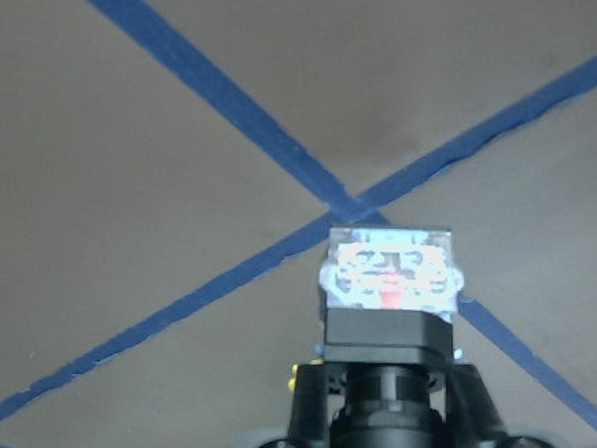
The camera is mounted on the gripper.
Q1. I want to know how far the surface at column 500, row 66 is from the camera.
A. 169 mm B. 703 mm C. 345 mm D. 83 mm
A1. A.

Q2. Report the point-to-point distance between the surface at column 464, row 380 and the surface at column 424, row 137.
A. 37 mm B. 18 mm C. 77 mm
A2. C.

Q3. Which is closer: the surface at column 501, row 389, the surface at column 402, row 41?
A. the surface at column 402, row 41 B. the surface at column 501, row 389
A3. A.

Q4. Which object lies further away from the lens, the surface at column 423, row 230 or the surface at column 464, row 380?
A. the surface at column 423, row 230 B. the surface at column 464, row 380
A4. A.

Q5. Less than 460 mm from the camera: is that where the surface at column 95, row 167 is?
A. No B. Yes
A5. B.

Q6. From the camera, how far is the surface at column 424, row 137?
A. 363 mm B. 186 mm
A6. B.

